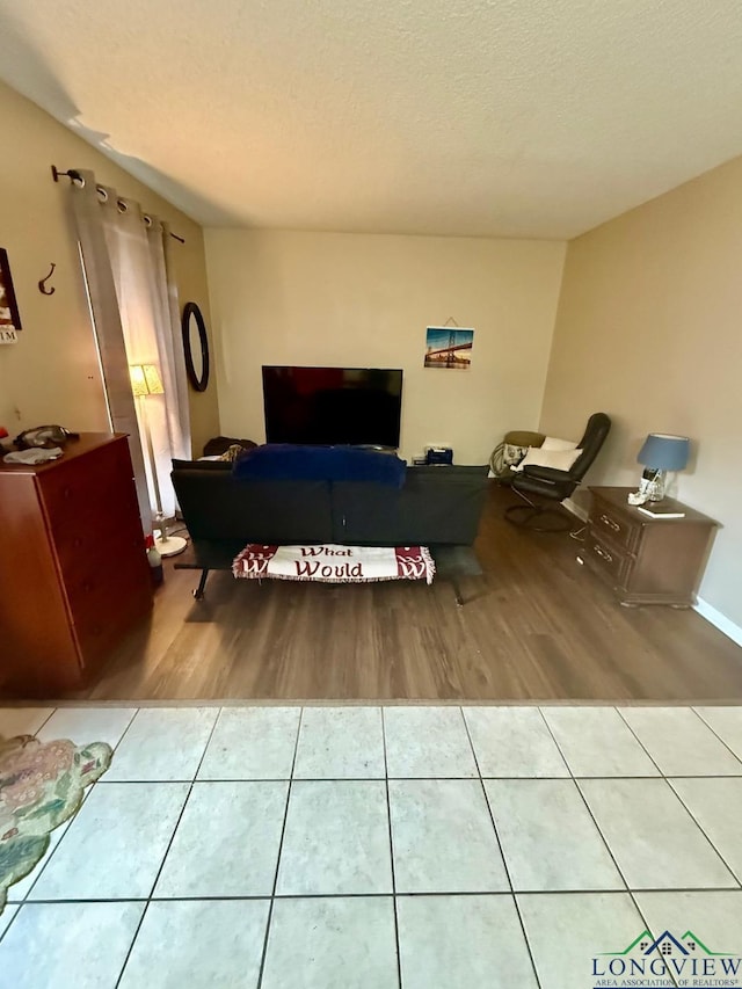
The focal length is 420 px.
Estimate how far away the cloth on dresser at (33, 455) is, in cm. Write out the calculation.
Opposite edges: (4, 461), (62, 452)
True span ≈ 23.8 cm
Span in pixels = sqrt((62 - 4)^2 + (461 - 452)^2) = 59 px
Distance from the camera = focal length * true span / span in pixels = 420 * 23.8 / 59 = 169.4 cm
